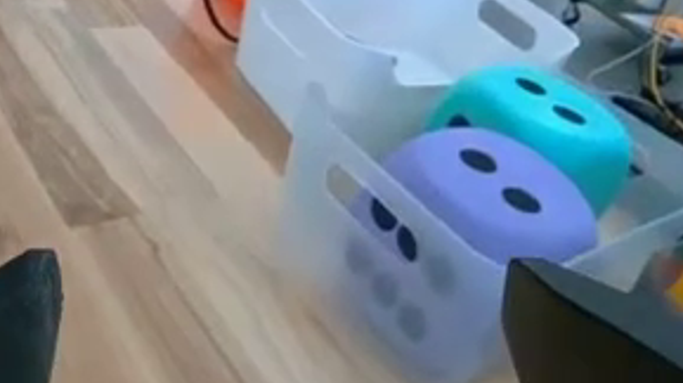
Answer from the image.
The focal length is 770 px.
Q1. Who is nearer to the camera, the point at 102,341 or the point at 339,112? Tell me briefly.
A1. That's the point at 102,341.

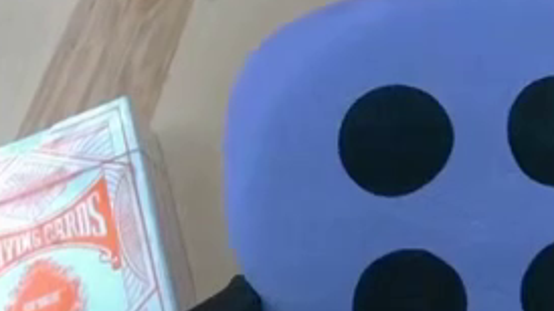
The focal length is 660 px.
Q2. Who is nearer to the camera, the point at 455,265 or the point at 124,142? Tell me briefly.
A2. That's the point at 455,265.

